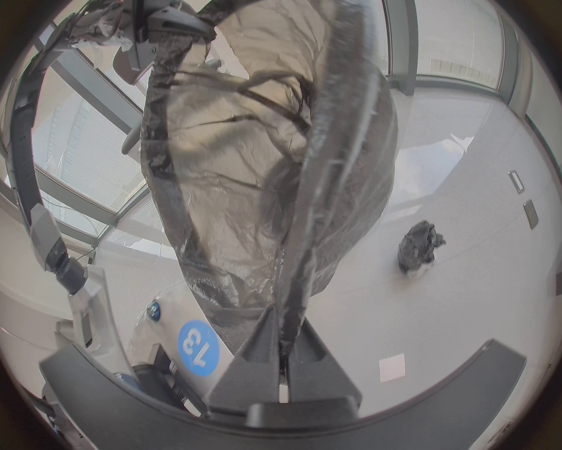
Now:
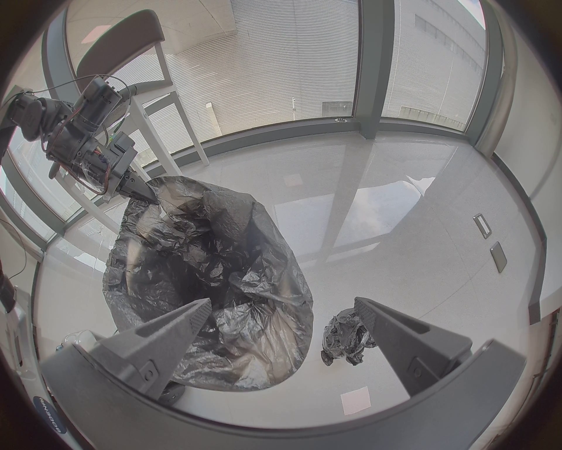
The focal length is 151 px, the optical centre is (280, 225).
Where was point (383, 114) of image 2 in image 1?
[418, 70]
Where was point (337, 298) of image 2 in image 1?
[401, 228]
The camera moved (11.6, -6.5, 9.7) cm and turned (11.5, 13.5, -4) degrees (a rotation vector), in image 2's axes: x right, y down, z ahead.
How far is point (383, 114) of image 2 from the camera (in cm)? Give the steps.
In image 1: (418, 70)
Lens distortion: too large to triangulate
Depth by eye ≈ 71.8 cm
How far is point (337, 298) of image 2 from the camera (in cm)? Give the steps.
In image 1: (401, 228)
Lens distortion: too large to triangulate
Depth by eye ≈ 33.0 cm
